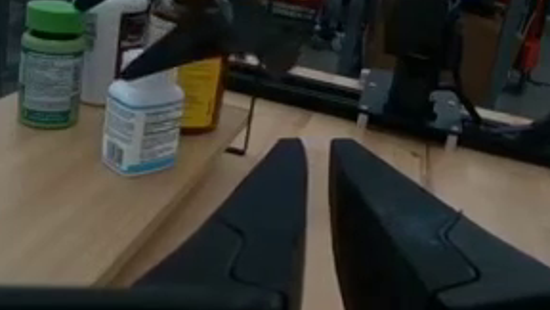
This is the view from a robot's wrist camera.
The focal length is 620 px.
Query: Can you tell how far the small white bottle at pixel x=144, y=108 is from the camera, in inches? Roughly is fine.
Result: Depth: 18 in.
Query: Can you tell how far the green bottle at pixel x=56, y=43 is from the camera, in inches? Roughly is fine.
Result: Depth: 19 in.
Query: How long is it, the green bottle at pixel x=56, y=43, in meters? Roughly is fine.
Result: Approximately 0.10 m.
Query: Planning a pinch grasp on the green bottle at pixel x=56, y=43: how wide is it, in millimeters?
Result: 44 mm, roughly.
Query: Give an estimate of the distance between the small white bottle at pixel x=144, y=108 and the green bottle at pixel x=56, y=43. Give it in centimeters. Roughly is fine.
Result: approx 9 cm
